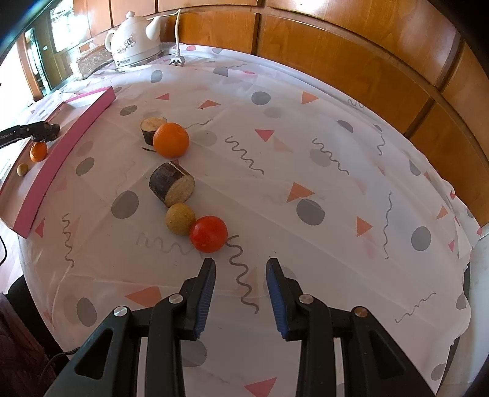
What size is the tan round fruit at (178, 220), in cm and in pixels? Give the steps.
Real size ≈ 2.6 cm
Edge pixels: (172, 233), (186, 204)
Size in pixels = √((186 − 172)² + (233 − 204)²) = 32 px
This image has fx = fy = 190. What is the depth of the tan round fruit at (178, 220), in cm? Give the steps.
Depth = focal length × real size ÷ size in pixels = 190 × 2.6 ÷ 32 = 15.4 cm
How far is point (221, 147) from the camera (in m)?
0.209
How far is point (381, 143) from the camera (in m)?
0.208
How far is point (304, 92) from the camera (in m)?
0.230
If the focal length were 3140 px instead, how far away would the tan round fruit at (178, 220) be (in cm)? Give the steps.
Depth = focal length × real size ÷ size in pixels = 3140 × 2.6 ÷ 32 = 255.1 cm
